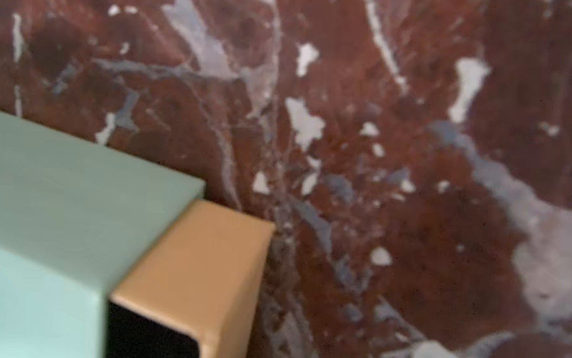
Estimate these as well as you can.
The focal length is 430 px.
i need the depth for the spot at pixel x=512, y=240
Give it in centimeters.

8.2

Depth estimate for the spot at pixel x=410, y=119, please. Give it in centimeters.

7.8

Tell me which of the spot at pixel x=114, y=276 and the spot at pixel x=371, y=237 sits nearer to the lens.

spot at pixel x=114, y=276

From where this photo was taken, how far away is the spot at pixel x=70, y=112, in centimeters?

9.5

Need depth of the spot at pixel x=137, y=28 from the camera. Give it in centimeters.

8.3

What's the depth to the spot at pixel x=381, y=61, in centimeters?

7.5

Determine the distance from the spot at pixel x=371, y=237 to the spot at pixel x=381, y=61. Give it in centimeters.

3.3

